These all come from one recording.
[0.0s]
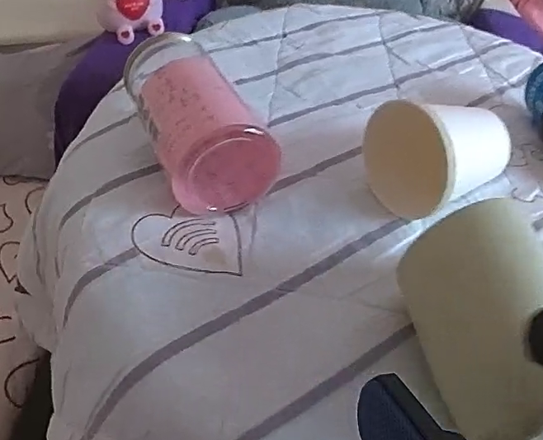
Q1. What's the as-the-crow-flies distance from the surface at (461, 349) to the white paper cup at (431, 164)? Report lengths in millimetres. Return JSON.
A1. {"answer_mm": 118}

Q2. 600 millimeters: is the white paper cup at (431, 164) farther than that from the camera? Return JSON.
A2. {"answer": false}

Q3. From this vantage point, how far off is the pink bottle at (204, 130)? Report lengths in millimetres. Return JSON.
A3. {"answer_mm": 273}

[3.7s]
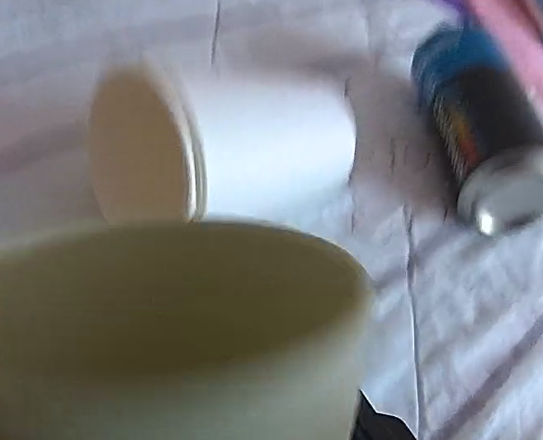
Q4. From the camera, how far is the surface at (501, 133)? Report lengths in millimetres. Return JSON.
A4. {"answer_mm": 230}

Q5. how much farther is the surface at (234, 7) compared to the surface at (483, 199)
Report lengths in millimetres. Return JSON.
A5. {"answer_mm": 82}

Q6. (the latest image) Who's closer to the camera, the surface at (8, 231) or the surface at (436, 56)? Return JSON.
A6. {"answer": "surface at (8, 231)"}

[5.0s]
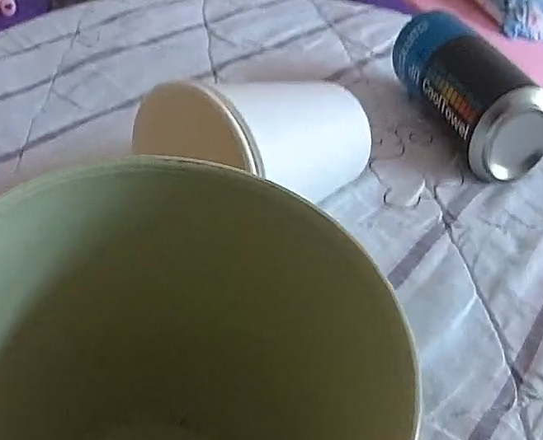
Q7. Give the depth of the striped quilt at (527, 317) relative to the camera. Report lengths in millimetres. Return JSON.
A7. {"answer_mm": 204}

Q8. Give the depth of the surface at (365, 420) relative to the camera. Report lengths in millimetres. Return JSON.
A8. {"answer_mm": 81}

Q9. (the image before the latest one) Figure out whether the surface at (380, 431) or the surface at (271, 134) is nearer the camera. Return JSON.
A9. {"answer": "surface at (380, 431)"}

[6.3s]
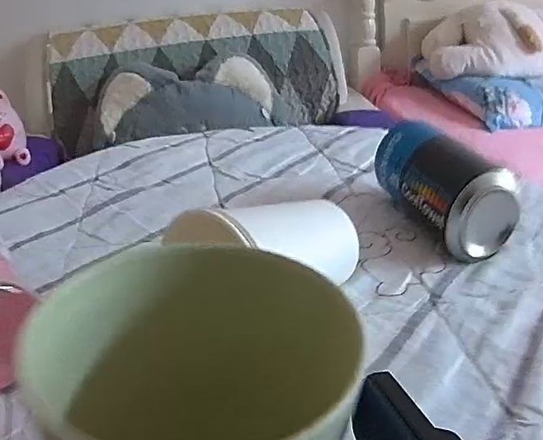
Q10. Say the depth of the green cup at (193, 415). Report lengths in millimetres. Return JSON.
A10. {"answer_mm": 149}

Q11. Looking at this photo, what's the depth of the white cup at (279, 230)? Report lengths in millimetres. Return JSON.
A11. {"answer_mm": 235}

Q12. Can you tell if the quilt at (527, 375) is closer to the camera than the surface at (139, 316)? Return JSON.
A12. {"answer": false}

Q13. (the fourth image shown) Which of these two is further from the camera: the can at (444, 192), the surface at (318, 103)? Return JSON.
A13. {"answer": "surface at (318, 103)"}

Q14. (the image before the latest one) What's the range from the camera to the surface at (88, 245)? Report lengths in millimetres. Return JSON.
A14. {"answer_mm": 88}

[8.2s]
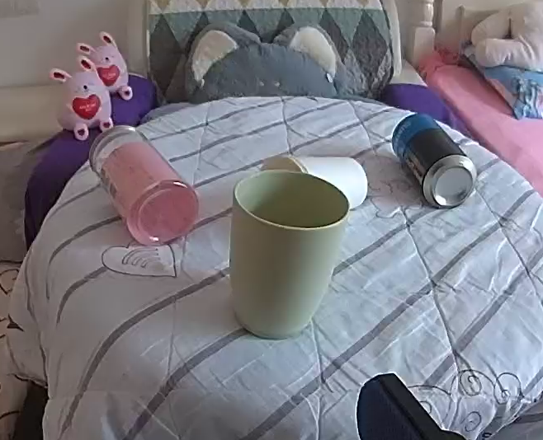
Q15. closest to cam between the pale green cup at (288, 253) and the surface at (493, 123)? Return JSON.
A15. {"answer": "pale green cup at (288, 253)"}

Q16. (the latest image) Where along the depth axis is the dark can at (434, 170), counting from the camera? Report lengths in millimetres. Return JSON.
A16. {"answer_mm": 504}

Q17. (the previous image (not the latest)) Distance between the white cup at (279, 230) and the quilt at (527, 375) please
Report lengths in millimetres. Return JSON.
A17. {"answer_mm": 146}

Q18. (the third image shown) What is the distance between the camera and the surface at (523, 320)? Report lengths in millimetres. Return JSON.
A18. {"answer_mm": 202}

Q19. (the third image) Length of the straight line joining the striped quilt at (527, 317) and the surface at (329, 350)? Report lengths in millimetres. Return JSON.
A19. {"answer_mm": 155}

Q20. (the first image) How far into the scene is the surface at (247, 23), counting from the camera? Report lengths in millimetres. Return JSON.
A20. {"answer_mm": 520}

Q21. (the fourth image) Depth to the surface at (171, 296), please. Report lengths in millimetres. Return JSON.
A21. {"answer_mm": 138}

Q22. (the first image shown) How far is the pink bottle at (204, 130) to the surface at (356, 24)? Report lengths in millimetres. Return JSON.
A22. {"answer_mm": 336}

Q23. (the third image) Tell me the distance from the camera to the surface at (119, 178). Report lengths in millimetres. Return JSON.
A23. {"answer_mm": 84}

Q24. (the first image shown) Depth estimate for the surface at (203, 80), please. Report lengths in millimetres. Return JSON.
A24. {"answer_mm": 304}

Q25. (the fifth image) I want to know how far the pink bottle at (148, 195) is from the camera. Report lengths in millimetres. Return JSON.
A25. {"answer_mm": 422}

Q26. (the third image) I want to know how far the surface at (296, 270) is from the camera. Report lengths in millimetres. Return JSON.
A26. {"answer_mm": 91}

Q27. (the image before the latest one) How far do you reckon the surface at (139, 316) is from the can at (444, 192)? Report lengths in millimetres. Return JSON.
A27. {"answer_mm": 233}

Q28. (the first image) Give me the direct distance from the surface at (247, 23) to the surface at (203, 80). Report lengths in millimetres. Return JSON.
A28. {"answer_mm": 250}

